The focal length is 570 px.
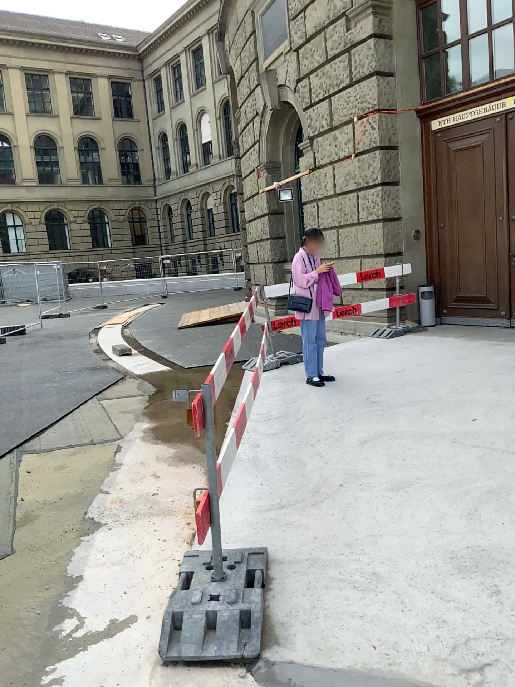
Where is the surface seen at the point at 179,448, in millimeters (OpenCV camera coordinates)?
(-673, 910, 4875)

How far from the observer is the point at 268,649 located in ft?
7.28

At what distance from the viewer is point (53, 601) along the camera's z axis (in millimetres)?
2717

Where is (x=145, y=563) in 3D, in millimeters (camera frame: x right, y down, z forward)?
(-598, 1167, 3002)

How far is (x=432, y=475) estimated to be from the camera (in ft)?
11.9

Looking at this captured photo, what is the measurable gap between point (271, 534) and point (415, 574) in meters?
0.80

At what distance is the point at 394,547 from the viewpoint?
9.33 feet

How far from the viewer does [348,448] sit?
4.18 meters

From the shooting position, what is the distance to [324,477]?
12.2 ft

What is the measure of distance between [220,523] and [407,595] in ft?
3.52

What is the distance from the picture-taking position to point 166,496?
387 centimetres

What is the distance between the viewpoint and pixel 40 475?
15.2 feet

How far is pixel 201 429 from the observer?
96.4 inches

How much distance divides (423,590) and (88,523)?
203cm

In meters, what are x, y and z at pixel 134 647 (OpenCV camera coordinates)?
(-0.50, 1.24, 2.32)
